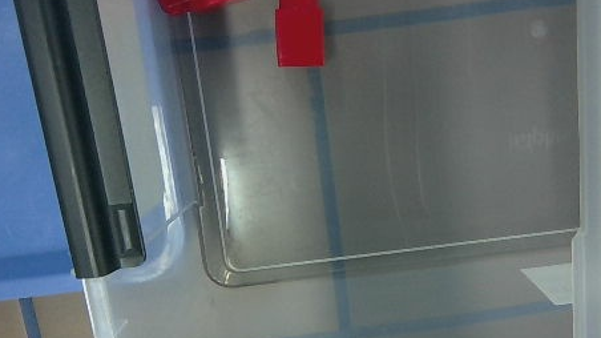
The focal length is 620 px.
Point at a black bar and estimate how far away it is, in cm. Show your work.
Pixel: (65, 76)
Edge pixels: (31, 79), (107, 63)
Size in pixels = sqrt((107 - 31)**2 + (79 - 63)**2) = 78 px
True size ~ 3.2 cm
Distance = focal length * true size / size in pixels = 620 * 3.2 / 78 = 25.4 cm
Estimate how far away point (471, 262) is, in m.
0.476
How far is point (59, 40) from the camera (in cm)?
26.3
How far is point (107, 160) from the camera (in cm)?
28.1
